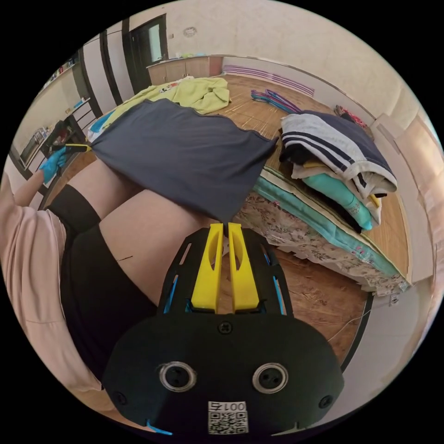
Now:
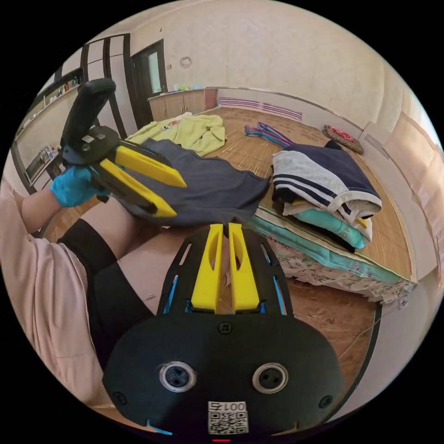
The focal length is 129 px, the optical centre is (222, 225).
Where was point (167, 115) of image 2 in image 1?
[166, 81]
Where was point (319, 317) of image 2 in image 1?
[312, 297]
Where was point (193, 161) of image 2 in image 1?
[191, 118]
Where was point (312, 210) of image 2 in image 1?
[325, 175]
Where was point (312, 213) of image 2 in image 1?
[324, 179]
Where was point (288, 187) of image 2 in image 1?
[301, 143]
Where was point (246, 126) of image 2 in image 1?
[253, 91]
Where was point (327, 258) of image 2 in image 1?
[332, 234]
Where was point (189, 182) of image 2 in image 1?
[186, 137]
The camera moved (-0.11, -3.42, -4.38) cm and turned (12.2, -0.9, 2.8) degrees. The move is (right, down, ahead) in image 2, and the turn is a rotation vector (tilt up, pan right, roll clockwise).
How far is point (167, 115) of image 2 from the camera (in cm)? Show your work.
Same point in image 1: (166, 81)
Lens distortion: too large to triangulate
Depth ≈ 175.1 cm
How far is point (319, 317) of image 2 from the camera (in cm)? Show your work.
Same point in image 1: (312, 297)
Lens distortion: too large to triangulate
Depth ≈ 63.3 cm
